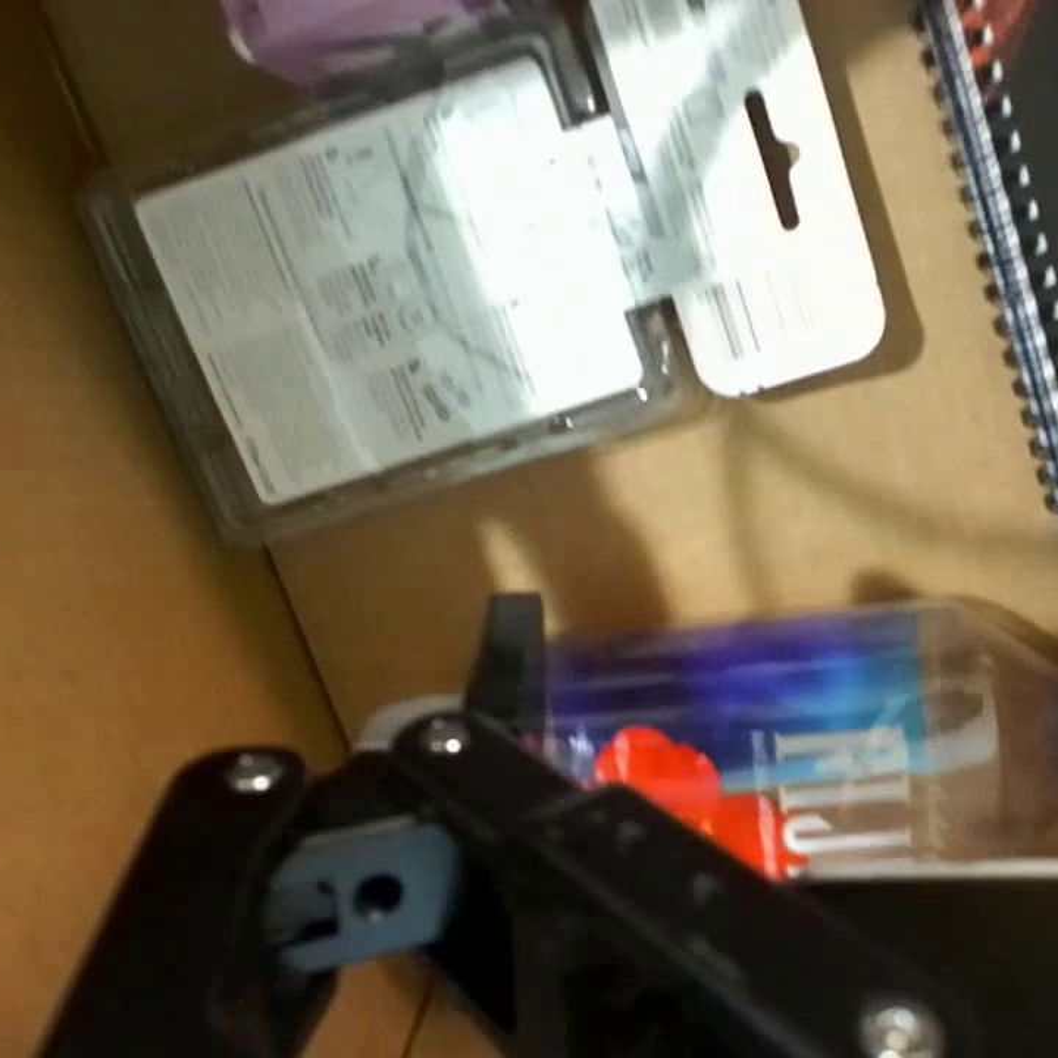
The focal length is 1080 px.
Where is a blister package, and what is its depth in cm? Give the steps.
Position in the image: (396, 340)
Edges: (156, 388), (602, 210)
Span in pixels = √((602 - 156)² + (388 - 210)²) = 480 px
Actual span ≈ 12.0 cm
Distance from the camera = focal length × actual span / span in pixels = 1080 × 12.0 / 480 = 27.0 cm
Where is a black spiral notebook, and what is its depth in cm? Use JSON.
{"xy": [1010, 46], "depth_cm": 25.0}
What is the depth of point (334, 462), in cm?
27.4
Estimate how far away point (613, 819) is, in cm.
9.4
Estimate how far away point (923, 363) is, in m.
0.280
